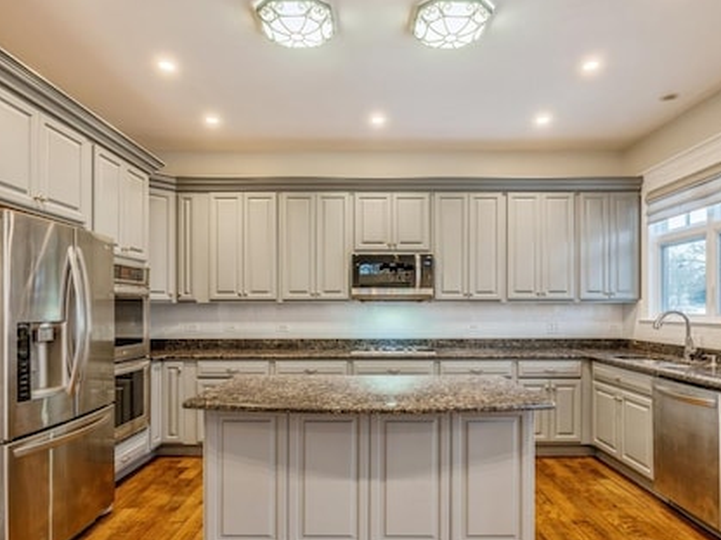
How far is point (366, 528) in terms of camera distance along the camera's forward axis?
230 centimetres

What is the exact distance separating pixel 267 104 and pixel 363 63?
3.34ft

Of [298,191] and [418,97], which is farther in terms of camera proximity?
[298,191]

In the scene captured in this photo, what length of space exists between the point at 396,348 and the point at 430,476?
2.51 m

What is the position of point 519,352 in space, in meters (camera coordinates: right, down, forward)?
(1.54, 0.81, 4.66)

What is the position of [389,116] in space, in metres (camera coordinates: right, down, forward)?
(0.25, -1.29, 4.29)

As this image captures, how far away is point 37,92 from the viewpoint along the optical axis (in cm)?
284

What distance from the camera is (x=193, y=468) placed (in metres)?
4.14

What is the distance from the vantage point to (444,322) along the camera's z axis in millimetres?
5071

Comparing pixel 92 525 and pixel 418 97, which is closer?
pixel 92 525

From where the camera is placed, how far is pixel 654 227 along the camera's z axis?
4.66 meters

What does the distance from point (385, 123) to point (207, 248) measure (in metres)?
2.06

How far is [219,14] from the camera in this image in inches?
112

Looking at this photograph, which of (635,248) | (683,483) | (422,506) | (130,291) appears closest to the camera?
(422,506)

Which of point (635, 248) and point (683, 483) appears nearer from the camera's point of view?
point (683, 483)

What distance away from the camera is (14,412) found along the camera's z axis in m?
2.32

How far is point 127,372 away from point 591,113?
4.31 metres

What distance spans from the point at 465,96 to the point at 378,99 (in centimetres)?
67

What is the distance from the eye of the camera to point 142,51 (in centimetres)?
327

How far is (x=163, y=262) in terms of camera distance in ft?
15.5

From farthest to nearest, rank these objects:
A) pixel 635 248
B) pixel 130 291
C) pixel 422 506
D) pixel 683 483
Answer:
pixel 635 248 > pixel 130 291 > pixel 683 483 > pixel 422 506

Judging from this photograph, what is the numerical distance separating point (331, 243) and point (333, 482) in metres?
2.83

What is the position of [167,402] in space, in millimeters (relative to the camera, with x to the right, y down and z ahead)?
(-1751, 1217, 4422)
